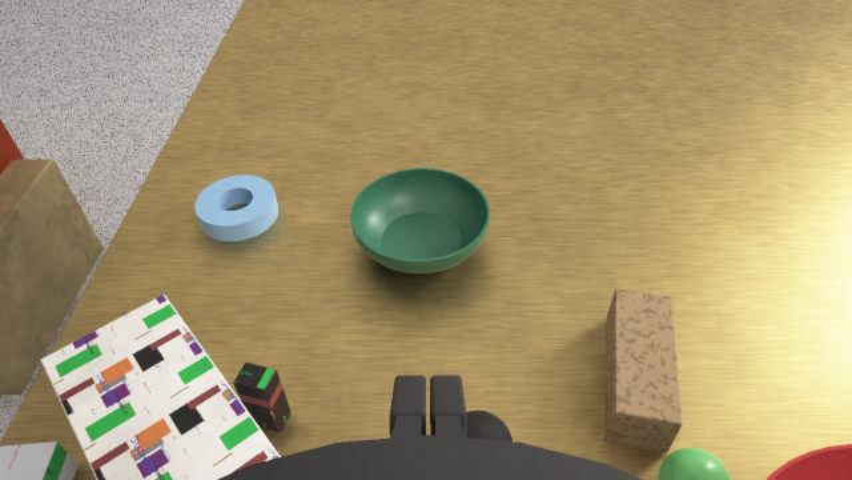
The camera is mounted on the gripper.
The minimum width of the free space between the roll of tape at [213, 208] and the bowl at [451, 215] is 8.0 cm.
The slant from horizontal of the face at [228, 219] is 2°.
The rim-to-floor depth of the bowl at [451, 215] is 3.3 cm.
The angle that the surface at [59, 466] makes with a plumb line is 0°.
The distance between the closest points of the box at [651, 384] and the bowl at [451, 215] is 10.9 cm.
